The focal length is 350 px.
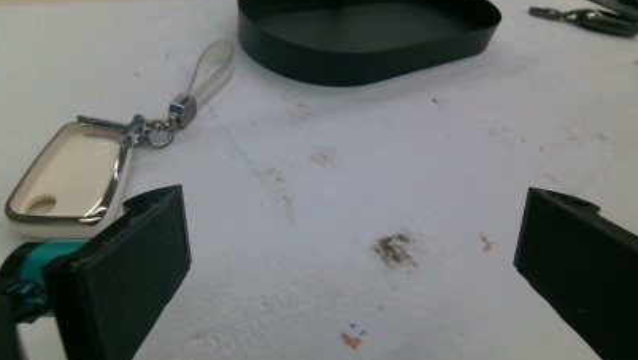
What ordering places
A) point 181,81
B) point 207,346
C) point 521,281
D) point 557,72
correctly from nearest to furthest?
point 207,346, point 521,281, point 181,81, point 557,72

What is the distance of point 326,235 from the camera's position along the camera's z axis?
182 millimetres

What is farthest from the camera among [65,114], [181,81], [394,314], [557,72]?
[557,72]

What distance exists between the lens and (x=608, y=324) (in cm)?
6.9

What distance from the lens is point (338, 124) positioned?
247 millimetres

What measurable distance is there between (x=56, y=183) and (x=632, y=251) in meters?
0.213

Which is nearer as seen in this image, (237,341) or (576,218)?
(576,218)

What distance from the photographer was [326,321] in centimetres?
15.1

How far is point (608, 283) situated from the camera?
0.069m

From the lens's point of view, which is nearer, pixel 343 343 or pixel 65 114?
pixel 343 343

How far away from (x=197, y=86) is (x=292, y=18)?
0.158 metres

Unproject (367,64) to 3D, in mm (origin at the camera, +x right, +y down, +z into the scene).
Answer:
(38, -92, 273)

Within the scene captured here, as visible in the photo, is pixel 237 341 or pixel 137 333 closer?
pixel 137 333

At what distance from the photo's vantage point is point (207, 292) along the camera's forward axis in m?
0.152

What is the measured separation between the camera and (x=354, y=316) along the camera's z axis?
0.155 metres

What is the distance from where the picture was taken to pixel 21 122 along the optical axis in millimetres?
201

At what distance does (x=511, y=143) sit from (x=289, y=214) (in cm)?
18.9

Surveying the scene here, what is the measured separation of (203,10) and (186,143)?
0.193 m

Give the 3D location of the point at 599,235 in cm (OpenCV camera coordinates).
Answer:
(5.8, 1.2, 7.1)

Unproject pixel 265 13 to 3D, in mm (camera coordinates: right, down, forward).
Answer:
(-53, -165, 341)

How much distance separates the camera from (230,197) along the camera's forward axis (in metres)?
0.189

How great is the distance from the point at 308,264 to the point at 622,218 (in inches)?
8.48

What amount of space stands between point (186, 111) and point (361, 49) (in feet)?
0.604
